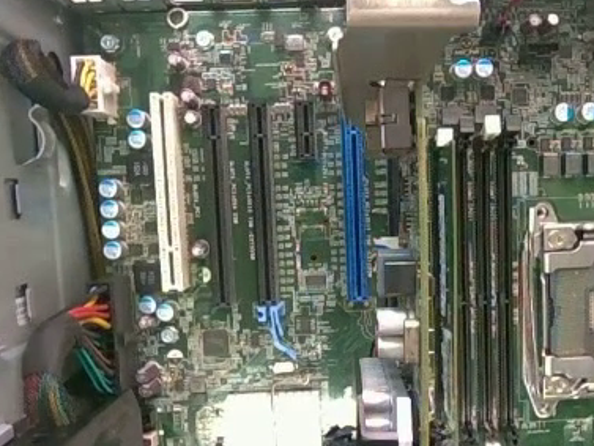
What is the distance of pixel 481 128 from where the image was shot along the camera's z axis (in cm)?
27.5

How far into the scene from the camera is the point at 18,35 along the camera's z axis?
243 mm

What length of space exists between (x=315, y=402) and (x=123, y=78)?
0.560 ft

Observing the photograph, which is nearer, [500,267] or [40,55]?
[40,55]

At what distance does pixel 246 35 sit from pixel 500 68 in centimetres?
11.5

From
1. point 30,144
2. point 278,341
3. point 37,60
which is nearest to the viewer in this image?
point 37,60

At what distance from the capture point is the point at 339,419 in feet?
0.941

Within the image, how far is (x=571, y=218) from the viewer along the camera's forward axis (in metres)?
0.279

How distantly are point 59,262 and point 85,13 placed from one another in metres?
0.110

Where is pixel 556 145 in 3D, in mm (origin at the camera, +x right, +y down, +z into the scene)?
(120, -36, 279)

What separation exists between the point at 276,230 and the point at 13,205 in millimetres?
107

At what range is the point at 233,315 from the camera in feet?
0.948

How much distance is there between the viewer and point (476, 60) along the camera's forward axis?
0.278 m

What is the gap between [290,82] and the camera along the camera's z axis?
0.936 ft

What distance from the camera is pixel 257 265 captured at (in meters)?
0.286

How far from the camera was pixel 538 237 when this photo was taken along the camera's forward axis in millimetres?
279

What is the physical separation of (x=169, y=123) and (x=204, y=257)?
0.198 feet

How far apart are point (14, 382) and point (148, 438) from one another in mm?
83

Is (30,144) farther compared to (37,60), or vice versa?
(30,144)

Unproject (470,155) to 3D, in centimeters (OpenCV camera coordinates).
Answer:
(7.9, -3.1, 27.9)

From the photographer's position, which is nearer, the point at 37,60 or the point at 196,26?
the point at 37,60

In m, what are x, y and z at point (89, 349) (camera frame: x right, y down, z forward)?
(-0.082, 0.050, 0.252)

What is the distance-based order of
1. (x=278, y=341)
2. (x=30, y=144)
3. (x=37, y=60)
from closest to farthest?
1. (x=37, y=60)
2. (x=30, y=144)
3. (x=278, y=341)
